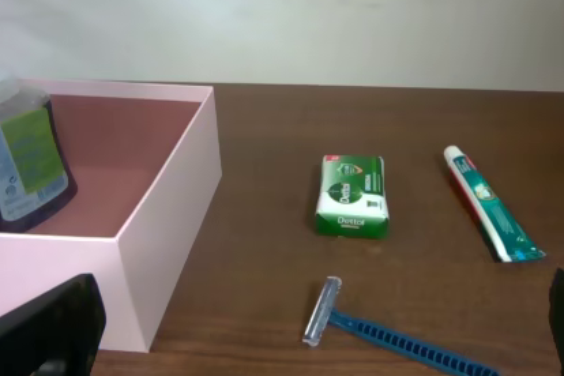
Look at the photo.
Looking at the picture, what's the actual width of the green soap pack located at (350,207) in cm? No need to be exact. Don't use digits.

five centimetres

Which is the closer of the two, the green soap pack located at (350,207) or the blue razor located at (383,337)?

the blue razor

